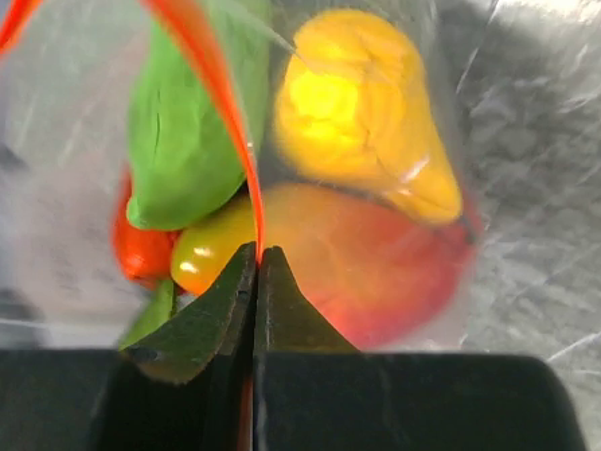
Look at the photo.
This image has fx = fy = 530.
<question>If I'm looking through this camera, how far away is the point at (542,108)? Use inches. Format: JSON</question>
<answer>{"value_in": 11.9}</answer>
<question>how far apart the point at (542,53) and the point at (405,2)
Use inches. Format: JSON</question>
<answer>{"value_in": 3.5}</answer>
<question>Which one is more distant from the lens: the point at (405,2) or the point at (27,150)? Format: JSON</question>
<answer>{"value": "point at (27,150)"}</answer>
